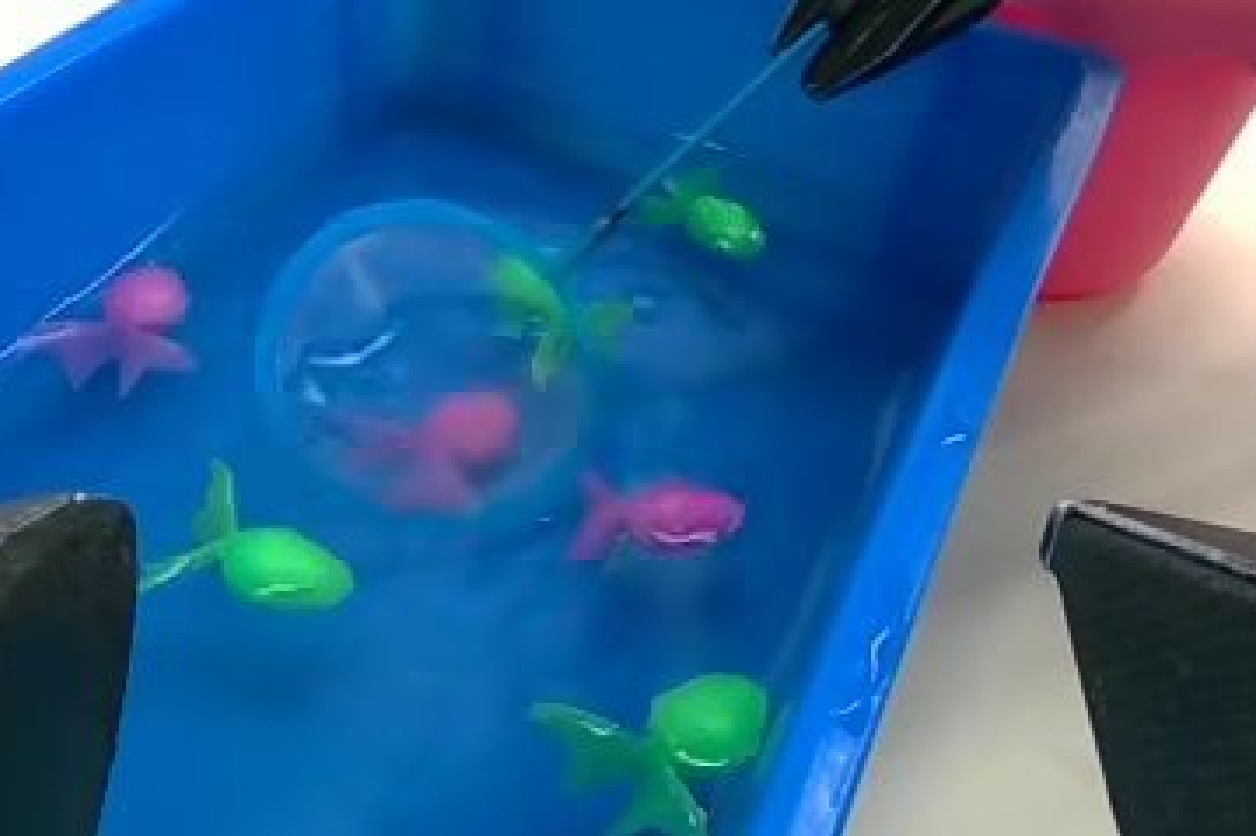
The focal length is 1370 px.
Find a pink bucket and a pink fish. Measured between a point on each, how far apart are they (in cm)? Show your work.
Pink bucket: at (1233, 19), depth ≈ 29.5 cm
Pink fish: at (673, 519), depth ≈ 27.3 cm
Offset across the image ≈ 16.9 cm
Depth offset = 29.5 - 27.3 = 2.2 cm
Total distance = sqrt(offset across the image^2 + depth offset^2) = sqrt(16.9^2 + 2.2^2) = 17.0 cm
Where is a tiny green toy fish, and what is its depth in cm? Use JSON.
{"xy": [704, 722], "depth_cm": 23.0}
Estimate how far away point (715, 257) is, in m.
0.360
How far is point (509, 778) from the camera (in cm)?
23.1
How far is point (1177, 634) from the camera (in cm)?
8.3
